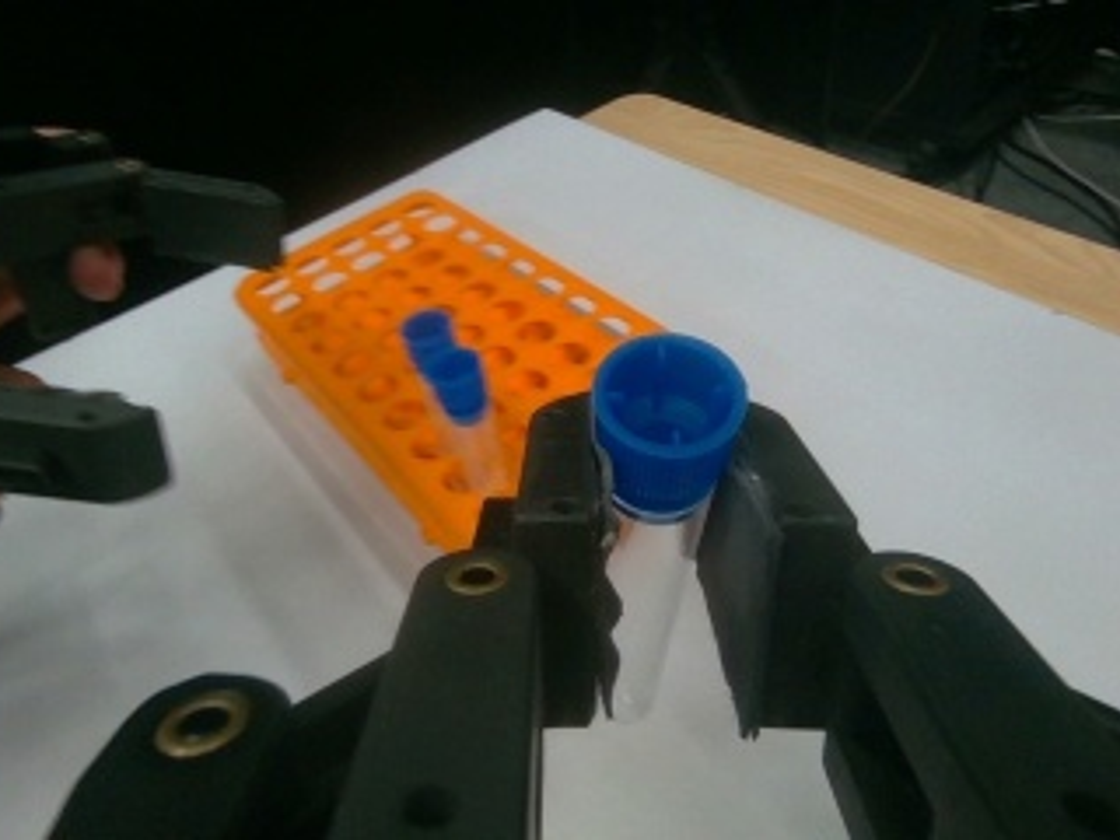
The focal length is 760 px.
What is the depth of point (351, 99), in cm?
111.1
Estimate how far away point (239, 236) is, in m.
0.230
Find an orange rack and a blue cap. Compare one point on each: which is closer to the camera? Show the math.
Orange rack: at (414, 257), depth ~ 38.7 cm
Blue cap: at (666, 383), depth ~ 7.9 cm
Depths: 7.9 < 38.7
Closer to the camera: blue cap
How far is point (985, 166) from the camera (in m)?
1.596
